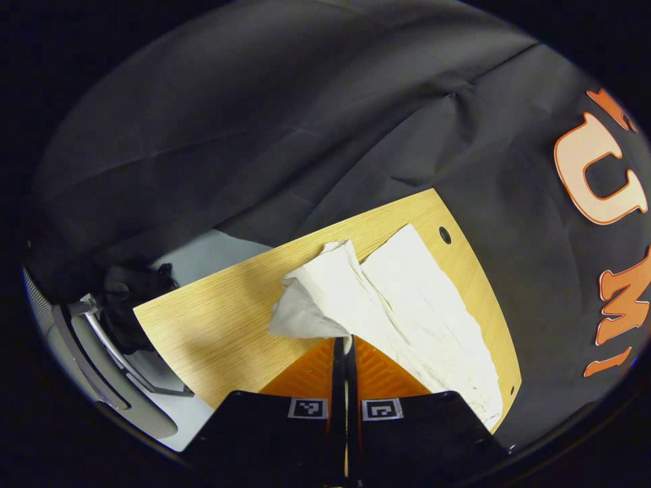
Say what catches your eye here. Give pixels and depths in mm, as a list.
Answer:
- light wooden table [230, 318]: 196 mm

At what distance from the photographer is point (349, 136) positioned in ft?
1.655

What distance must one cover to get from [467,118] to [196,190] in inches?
29.61

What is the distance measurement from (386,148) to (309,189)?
29.4 centimetres

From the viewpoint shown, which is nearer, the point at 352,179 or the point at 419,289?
the point at 419,289

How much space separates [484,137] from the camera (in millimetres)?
384

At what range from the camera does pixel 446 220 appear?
568mm

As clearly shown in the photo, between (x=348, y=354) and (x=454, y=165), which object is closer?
(x=348, y=354)

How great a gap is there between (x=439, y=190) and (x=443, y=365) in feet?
1.922

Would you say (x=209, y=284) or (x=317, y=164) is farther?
(x=317, y=164)

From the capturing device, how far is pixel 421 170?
1.730 ft

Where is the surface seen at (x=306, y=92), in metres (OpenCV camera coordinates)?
(-0.048, -0.354, 0.337)

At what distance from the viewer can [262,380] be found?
0.582 feet

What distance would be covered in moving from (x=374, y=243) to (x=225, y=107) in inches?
16.25

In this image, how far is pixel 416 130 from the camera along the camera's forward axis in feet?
1.475

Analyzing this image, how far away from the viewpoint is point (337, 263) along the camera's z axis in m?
0.288

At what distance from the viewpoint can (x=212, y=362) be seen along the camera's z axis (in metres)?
0.163

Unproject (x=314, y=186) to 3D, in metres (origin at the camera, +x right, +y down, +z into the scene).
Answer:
(-0.036, -0.211, 0.676)
